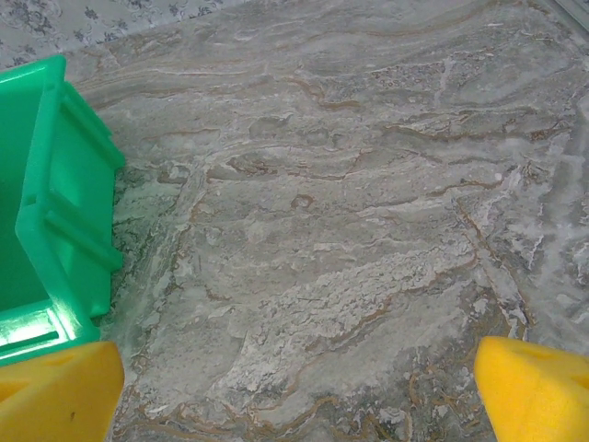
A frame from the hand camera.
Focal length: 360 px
[request] How distant is point x=346, y=386 from point x=535, y=219?
A. 142 millimeters B. 221 millimeters C. 345 millimeters
[reply] A
[request] Point x=188, y=421: less than 400 millimeters from camera?
A. No B. Yes
[reply] B
[request] Report the depth value at point x=486, y=40.
A. 433 millimeters B. 286 millimeters
[reply] B
[request] Which is further into the scene, point x=421, y=27 or point x=535, y=219?
A. point x=535, y=219 B. point x=421, y=27
[reply] B
[request] distance from camera to point x=145, y=201?
A. 86 millimeters B. 263 millimeters C. 461 millimeters D. 150 millimeters
[reply] B
[request] Tell me the distance from the viewpoint to point x=502, y=189.
A. 407 millimeters B. 62 millimeters C. 218 millimeters D. 116 millimeters
[reply] C
[request] What's the depth to point x=346, y=386?
A. 178 millimeters B. 725 millimeters C. 284 millimeters D. 454 millimeters
[reply] A
[request] Q: distance between point x=145, y=201 and point x=486, y=40?
A. 2926 millimeters B. 1361 millimeters C. 633 millimeters D. 295 millimeters
[reply] D
